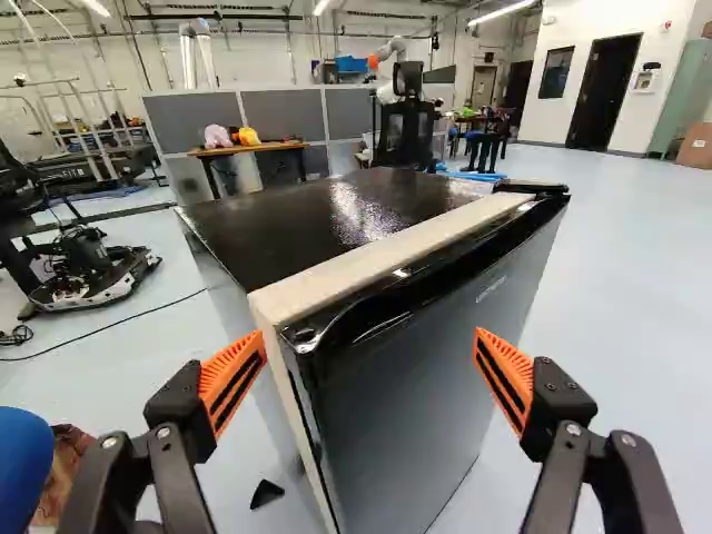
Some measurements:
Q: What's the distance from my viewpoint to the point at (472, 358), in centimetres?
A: 36.2 centimetres or so.
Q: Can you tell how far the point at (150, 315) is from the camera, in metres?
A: Around 1.476 metres.
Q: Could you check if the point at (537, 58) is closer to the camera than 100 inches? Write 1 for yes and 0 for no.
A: 0
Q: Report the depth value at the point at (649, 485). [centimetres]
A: The point at (649, 485) sits about 8.3 centimetres away.
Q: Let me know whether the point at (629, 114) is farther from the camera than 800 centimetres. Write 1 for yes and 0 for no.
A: 0
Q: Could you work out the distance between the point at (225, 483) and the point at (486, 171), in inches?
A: ~163.7 inches
